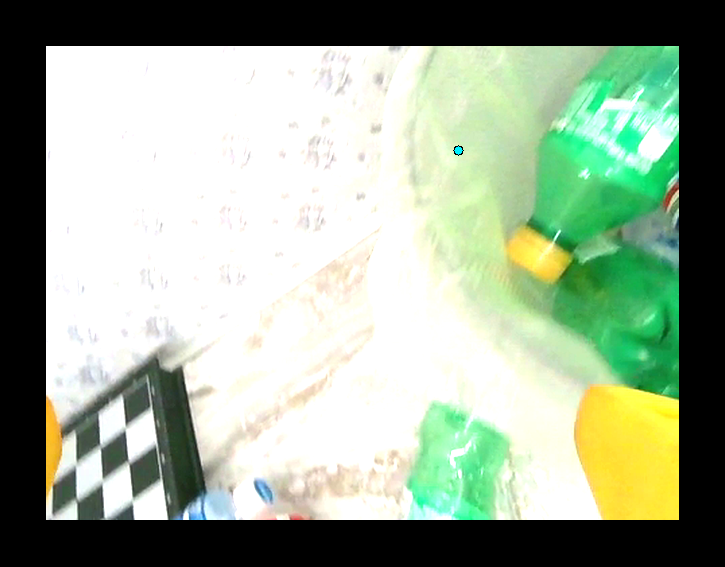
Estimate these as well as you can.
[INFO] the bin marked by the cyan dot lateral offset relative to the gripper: Right: 0.065 m.
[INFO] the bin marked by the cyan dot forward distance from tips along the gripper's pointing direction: 0.156 m.
